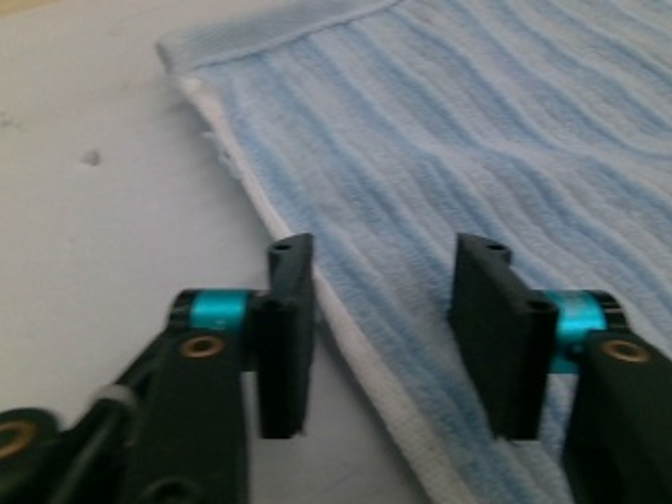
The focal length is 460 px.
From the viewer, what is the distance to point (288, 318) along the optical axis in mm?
71

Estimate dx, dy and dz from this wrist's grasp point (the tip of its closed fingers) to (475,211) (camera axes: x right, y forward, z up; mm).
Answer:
(27, 14, 18)

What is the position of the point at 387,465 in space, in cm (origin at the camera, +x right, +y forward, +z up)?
(1.1, 9.3, -4.4)

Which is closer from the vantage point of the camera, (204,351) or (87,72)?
(204,351)

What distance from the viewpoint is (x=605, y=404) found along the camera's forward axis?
61 mm

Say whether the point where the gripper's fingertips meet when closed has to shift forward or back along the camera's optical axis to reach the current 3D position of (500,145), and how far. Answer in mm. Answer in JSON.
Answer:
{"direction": "forward", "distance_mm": 28}

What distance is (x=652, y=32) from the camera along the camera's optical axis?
0.17 meters

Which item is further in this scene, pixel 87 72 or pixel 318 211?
pixel 87 72

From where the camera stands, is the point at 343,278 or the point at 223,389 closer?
the point at 223,389

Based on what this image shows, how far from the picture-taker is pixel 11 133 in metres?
0.14

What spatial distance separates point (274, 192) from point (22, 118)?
3.68 inches

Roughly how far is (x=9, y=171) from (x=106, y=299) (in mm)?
59

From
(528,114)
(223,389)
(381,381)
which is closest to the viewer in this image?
(223,389)

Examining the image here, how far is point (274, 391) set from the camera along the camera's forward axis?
74 mm

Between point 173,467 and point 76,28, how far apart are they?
185mm

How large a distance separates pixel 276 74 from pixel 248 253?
71 millimetres

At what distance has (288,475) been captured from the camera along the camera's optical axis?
0.09 metres

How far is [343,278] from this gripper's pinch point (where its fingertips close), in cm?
1.0

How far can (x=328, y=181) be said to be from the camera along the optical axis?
0.415 ft

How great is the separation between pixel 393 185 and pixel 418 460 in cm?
7.1

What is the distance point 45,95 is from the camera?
0.503ft

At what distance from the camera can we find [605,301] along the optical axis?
7.6cm

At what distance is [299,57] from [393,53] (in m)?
0.03

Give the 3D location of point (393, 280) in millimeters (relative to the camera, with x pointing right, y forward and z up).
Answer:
(14, 108, -7)

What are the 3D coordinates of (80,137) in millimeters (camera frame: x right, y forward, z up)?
(-80, 143, 36)

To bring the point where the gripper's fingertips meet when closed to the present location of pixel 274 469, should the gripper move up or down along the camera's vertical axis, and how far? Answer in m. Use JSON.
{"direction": "down", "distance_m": 0.038}

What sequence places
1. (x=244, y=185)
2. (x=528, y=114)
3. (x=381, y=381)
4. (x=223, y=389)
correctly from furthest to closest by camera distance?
1. (x=528, y=114)
2. (x=244, y=185)
3. (x=381, y=381)
4. (x=223, y=389)
